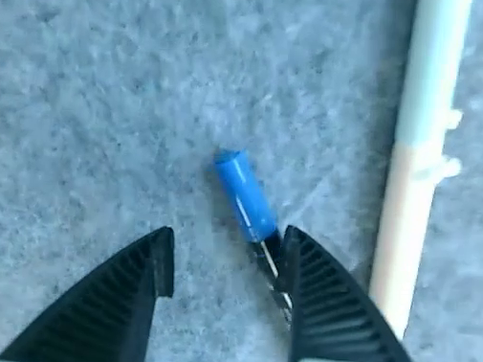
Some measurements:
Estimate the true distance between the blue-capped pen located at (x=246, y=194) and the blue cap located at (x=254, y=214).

The blue-capped pen located at (x=246, y=194) and the blue cap located at (x=254, y=214) sit about 6 mm from each other.

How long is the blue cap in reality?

The maximum extent of the blue cap is roughly 27 mm.

